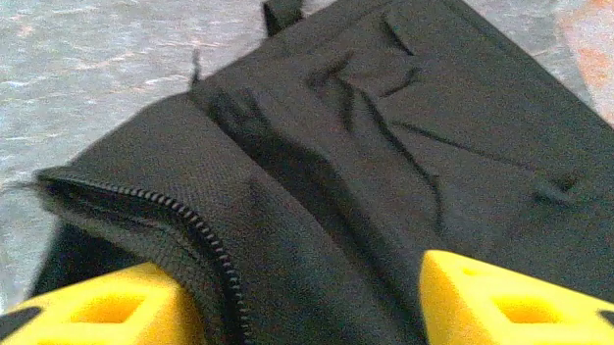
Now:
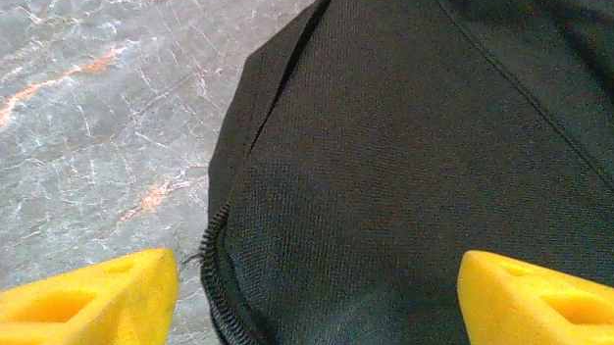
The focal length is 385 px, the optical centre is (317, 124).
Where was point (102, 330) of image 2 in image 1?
on the gripper
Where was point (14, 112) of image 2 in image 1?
out of view
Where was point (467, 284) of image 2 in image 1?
on the gripper
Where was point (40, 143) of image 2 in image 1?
out of view
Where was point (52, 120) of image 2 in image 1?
out of view
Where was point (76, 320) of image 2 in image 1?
on the gripper
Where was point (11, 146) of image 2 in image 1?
out of view
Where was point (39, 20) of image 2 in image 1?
out of view
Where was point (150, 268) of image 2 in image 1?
on the gripper
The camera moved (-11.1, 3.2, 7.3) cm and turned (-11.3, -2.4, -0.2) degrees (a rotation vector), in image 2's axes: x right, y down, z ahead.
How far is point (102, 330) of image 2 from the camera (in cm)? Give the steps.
Same point in image 1: it moves with the camera, so can't triangulate
Depth ≈ 6.3 cm
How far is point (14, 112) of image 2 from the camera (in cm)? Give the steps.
Same point in image 1: out of view, so can't triangulate
Depth ≈ 24.8 cm
